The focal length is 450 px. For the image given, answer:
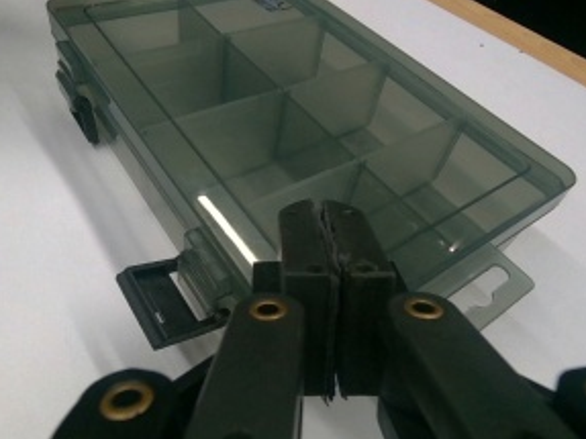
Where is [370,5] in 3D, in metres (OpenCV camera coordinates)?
(0.062, -0.173, 0.355)

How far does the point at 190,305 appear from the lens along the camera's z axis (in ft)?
0.444

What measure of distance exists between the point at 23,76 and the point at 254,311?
9.02 inches

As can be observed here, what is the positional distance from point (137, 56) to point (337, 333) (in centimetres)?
15.4

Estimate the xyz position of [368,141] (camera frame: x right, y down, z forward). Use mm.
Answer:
(39, -41, 233)

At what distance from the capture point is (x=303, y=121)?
0.180 m

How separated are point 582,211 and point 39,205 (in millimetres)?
257

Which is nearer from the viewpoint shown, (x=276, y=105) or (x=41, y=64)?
(x=276, y=105)

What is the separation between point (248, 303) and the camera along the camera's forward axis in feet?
0.242

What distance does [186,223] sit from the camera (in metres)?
0.141

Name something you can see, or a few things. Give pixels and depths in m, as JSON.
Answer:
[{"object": "opened latch", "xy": [162, 307], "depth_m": 0.126}]

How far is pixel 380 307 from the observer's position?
0.261 feet

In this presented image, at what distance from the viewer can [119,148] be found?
18.1cm

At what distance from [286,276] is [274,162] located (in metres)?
0.137

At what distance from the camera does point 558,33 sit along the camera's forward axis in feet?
5.035

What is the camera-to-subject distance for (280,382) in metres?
0.057

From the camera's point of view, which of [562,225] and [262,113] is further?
[562,225]

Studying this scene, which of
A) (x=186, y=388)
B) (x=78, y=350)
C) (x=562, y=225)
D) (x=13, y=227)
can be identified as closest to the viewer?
(x=186, y=388)
